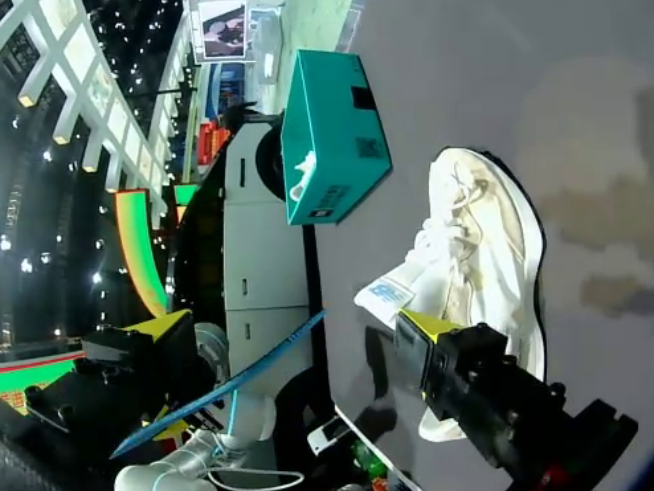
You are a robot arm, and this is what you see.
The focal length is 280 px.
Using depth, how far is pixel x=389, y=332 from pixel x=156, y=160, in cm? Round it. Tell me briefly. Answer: Going straight from pixel x=389, y=332 to pixel x=156, y=160 covers 746cm.
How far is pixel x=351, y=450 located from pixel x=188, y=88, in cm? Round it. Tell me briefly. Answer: The distance of pixel x=351, y=450 from pixel x=188, y=88 is about 836cm.
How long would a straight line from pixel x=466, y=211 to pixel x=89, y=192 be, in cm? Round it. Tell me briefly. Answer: Measured in 3D, the distance from pixel x=466, y=211 to pixel x=89, y=192 is 703cm.
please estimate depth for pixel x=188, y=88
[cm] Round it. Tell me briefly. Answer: The distance between the lens and pixel x=188, y=88 is 614cm.
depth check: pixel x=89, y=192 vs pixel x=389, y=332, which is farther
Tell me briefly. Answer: Checking pixel x=89, y=192 against pixel x=389, y=332, the farther from the camera turns out to be pixel x=89, y=192.
